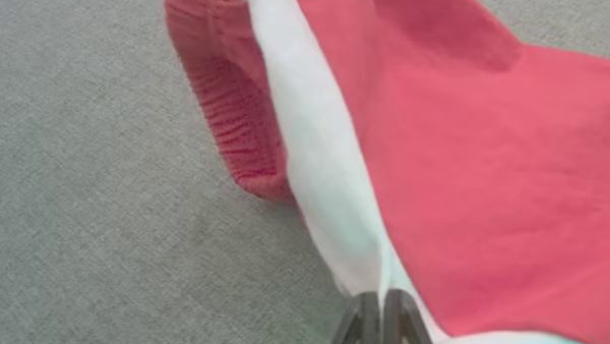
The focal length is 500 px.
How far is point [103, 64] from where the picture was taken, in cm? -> About 26.4 cm
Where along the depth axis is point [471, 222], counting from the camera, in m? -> About 0.127 m
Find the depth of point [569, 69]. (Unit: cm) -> About 16.9 cm
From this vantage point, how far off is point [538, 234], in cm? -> About 12.4 cm
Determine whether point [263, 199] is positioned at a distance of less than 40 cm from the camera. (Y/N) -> Y
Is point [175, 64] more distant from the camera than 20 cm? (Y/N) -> Y
